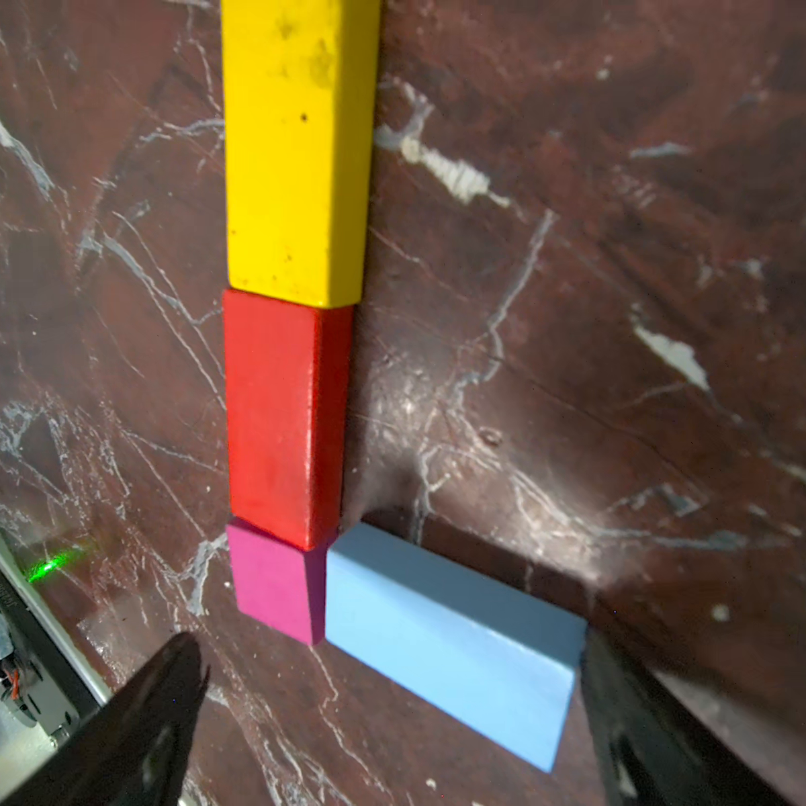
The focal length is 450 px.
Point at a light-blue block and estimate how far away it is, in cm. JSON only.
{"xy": [450, 656], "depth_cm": 10.2}
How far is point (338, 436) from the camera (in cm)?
11.7
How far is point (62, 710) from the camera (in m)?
0.28
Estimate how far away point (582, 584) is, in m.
0.10
